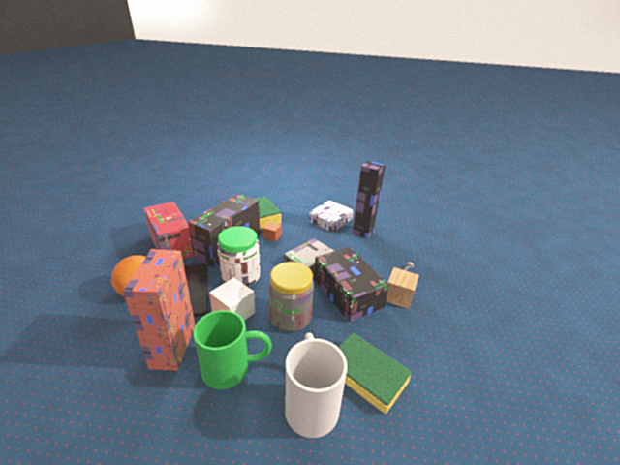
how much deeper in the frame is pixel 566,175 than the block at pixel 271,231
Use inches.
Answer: ~18.2 inches.
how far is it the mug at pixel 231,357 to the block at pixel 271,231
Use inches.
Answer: ~15.0 inches.
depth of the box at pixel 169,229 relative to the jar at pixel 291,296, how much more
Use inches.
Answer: ~6.3 inches.
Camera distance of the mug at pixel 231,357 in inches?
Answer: ~18.6 inches.
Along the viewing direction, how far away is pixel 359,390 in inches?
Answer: ~19.8 inches.
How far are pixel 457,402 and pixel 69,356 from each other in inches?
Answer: ~23.5 inches.
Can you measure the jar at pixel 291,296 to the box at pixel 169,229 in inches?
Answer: ~12.8 inches.
